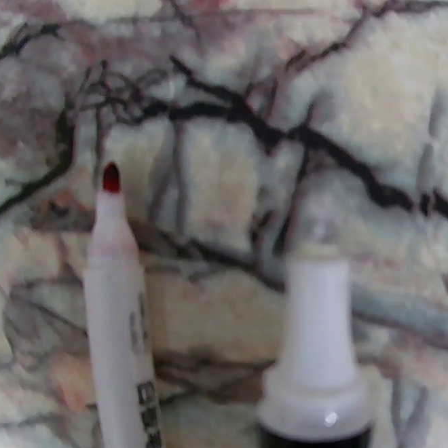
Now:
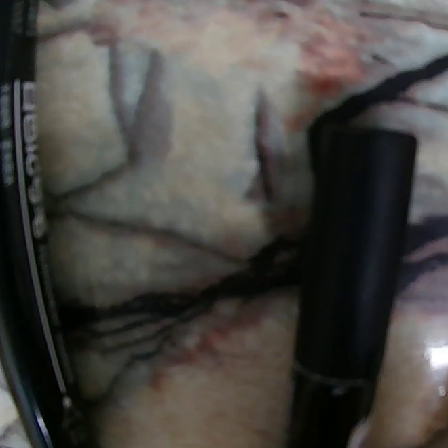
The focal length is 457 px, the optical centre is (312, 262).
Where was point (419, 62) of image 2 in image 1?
out of view
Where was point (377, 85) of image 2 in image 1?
out of view
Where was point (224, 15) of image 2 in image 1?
out of view
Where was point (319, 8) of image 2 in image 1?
out of view
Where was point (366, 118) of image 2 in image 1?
out of view
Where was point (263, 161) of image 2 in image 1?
out of view
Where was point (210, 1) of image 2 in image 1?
out of view
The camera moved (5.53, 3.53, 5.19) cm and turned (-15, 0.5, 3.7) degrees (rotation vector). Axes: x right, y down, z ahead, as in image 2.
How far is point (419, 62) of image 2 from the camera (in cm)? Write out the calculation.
Match in image 1: out of view, so can't triangulate
Depth ≈ 6.9 cm
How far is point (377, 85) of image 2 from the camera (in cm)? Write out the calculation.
Match in image 1: out of view, so can't triangulate
Depth ≈ 7.0 cm
